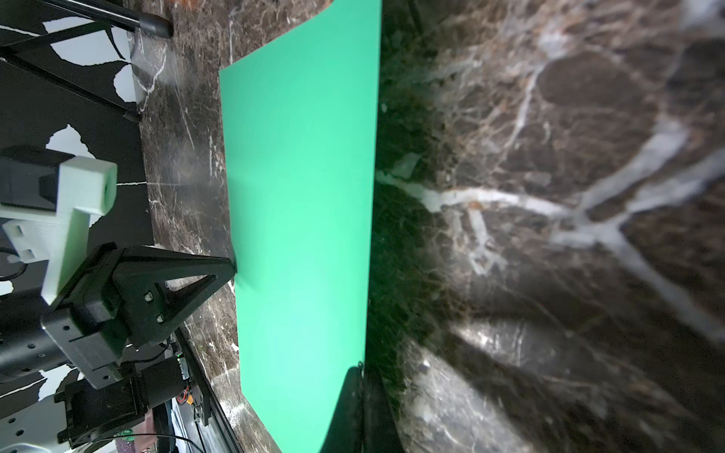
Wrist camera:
Query: How far forward must the end effector still travel before its fingertips draw level with the green paper seen at x=300, y=90 (cm)? Round it. Spell it out.
Result: eight centimetres
Query: left or right for the green paper seen at x=300, y=90
Result: left
Query: What is the vertical displacement of the green paper seen at x=300, y=90 from the gripper axis in the tool frame (cm)? Round it. Spell it out.
Result: nine centimetres up
